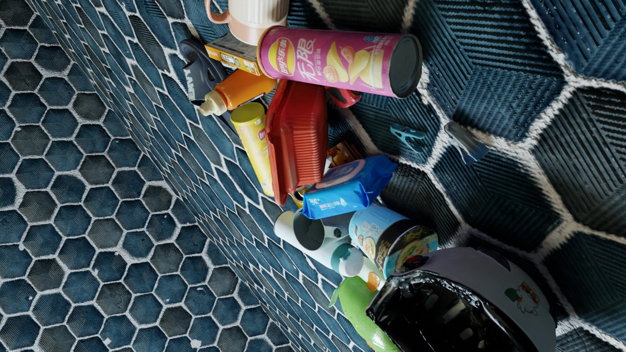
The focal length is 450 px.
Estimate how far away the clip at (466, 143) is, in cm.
52.1
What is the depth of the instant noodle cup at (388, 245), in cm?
73.9
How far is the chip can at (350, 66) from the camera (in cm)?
54.9
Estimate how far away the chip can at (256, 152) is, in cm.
97.0
